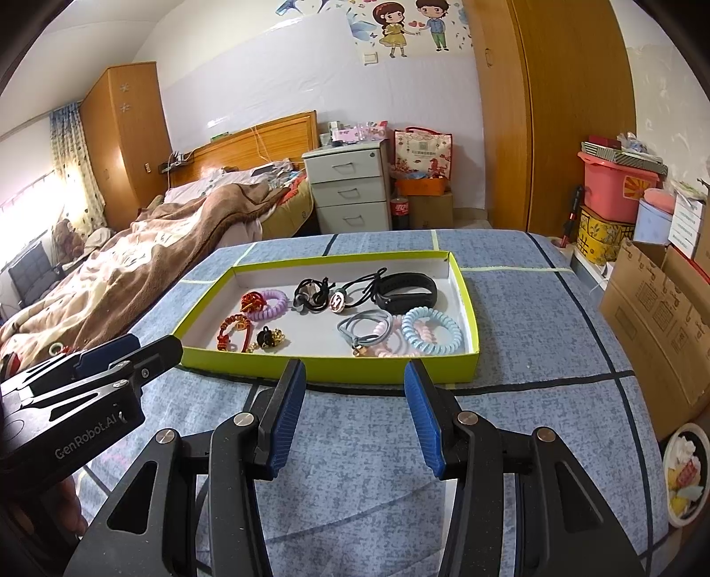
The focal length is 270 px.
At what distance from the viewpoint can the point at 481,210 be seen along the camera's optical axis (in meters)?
1.615

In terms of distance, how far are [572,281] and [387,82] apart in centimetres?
165.1

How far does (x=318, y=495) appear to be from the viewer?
0.132 m

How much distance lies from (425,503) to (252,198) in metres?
1.341

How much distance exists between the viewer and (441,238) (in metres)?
0.370

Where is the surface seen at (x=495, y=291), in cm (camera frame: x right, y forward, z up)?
(14.9, 26.1, 0.7)

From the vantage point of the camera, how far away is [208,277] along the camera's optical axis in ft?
1.302

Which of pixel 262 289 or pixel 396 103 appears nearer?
pixel 262 289

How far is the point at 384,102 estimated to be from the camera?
1359 millimetres

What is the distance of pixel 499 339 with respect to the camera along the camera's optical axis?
0.209 meters

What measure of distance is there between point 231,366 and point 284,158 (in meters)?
1.721

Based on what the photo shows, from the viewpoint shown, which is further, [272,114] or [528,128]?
[272,114]

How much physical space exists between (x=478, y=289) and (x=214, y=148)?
2.155m

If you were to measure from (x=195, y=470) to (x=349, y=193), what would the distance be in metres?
1.379

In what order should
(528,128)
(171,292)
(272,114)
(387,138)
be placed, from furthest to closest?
1. (272,114)
2. (387,138)
3. (528,128)
4. (171,292)

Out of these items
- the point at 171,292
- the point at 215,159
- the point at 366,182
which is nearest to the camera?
the point at 171,292

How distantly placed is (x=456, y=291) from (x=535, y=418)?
0.142 m

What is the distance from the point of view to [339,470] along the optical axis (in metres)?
0.146

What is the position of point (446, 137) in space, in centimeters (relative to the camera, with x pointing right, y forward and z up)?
(52.9, 129.2, 90.9)

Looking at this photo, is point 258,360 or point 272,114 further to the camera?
point 272,114

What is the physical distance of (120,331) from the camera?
1.450 feet

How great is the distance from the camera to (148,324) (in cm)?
30.8

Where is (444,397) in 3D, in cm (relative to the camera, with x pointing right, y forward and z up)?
(3.3, 8.9, -3.5)
